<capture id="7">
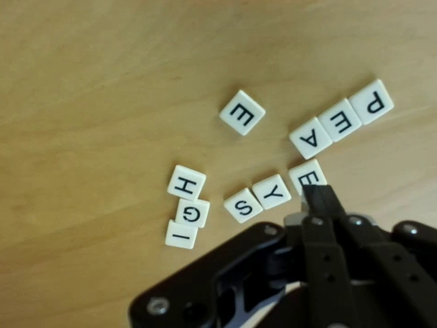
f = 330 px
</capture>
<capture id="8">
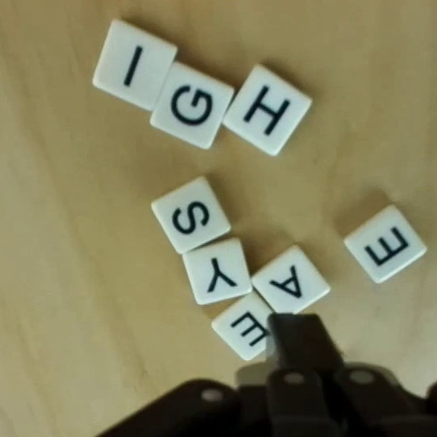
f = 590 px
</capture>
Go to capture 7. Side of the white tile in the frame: right.
